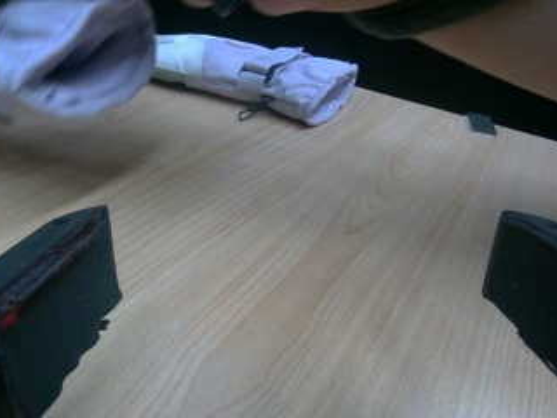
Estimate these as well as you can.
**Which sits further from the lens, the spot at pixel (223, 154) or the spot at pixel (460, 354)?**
The spot at pixel (223, 154).

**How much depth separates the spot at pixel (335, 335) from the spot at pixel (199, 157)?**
It's 10.9 cm deeper.

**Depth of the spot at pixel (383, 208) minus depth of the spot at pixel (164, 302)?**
Roughly 7.6 cm farther from the camera.

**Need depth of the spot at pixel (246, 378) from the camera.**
The camera is 13.5 cm from the spot at pixel (246, 378).

